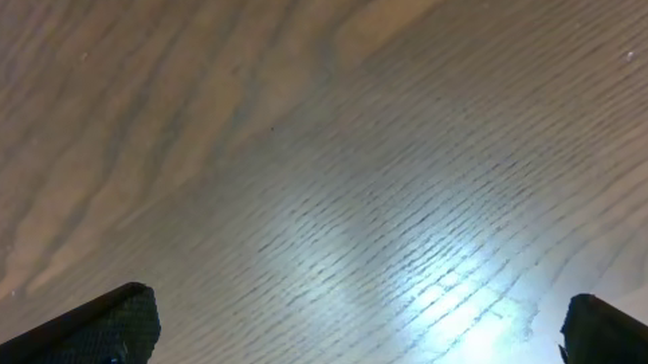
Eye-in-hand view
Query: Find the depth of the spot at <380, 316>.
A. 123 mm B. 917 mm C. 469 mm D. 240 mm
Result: D
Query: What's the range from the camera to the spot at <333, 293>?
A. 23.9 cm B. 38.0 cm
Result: A
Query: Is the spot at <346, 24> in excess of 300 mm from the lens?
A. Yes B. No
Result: B
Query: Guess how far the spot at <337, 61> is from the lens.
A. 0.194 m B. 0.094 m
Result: A
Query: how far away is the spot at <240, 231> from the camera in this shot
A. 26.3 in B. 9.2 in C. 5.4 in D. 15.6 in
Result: B
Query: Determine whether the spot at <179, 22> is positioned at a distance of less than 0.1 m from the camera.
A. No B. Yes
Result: A
